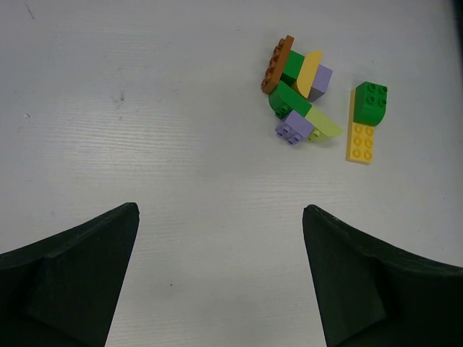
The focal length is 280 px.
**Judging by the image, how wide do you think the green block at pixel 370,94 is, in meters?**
0.034 m, roughly.

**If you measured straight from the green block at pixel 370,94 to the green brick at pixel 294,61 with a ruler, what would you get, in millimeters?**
roughly 104 mm

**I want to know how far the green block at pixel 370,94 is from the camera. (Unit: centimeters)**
Its depth is about 34.3 cm.

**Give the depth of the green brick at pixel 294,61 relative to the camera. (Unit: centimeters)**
It's about 32.5 cm away.

